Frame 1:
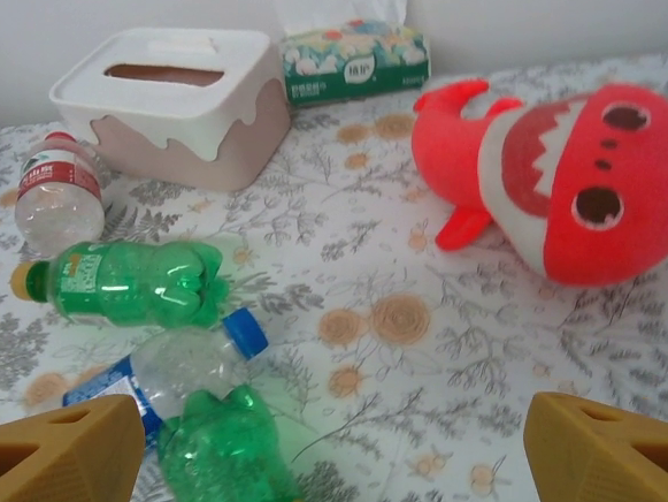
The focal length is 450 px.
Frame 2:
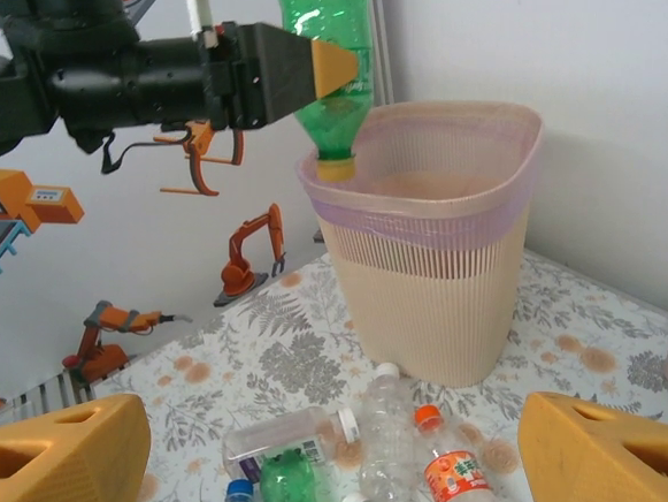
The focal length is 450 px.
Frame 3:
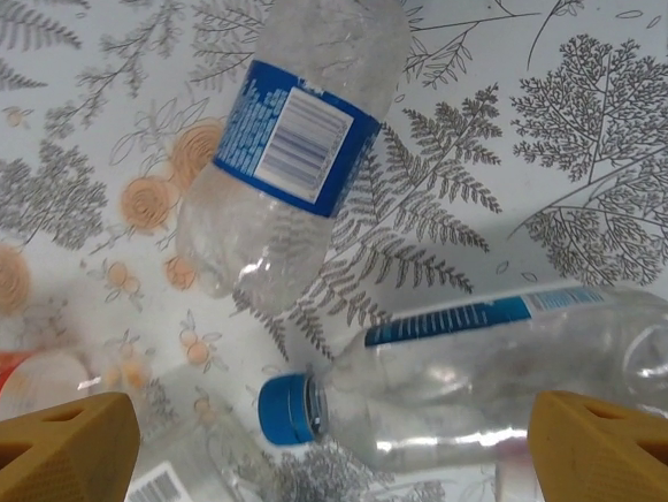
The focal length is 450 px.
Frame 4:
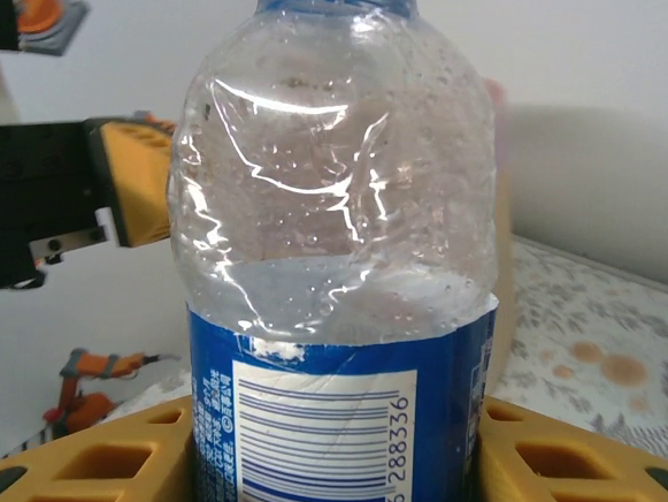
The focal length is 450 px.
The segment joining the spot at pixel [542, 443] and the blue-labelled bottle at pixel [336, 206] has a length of 5.0 centimetres.
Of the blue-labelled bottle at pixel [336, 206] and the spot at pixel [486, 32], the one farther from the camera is the spot at pixel [486, 32].
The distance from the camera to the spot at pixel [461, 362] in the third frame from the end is 56.1 centimetres.
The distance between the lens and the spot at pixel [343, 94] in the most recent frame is 6.0 centimetres.
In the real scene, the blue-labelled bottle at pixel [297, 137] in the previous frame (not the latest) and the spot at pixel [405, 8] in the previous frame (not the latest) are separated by 8.9 centimetres, point to point.
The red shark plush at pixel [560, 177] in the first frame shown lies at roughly 24.9 centimetres from the camera.
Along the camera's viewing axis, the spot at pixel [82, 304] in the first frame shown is 30.0 centimetres out.
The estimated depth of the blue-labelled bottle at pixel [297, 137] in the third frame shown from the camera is 15.6 centimetres.
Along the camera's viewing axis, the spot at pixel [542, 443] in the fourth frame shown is 7.1 centimetres out.
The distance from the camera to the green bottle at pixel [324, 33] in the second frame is 29.8 centimetres.
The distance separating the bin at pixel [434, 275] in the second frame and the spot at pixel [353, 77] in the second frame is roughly 24.0 centimetres.
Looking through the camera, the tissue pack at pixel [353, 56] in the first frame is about 41.1 centimetres away.
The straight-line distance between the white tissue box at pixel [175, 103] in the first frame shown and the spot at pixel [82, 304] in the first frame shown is 16.8 centimetres.
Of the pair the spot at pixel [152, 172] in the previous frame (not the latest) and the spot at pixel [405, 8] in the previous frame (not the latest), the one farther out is the spot at pixel [152, 172] in the previous frame (not the latest).
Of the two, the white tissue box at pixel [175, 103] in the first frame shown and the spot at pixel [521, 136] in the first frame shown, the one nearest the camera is the spot at pixel [521, 136] in the first frame shown.
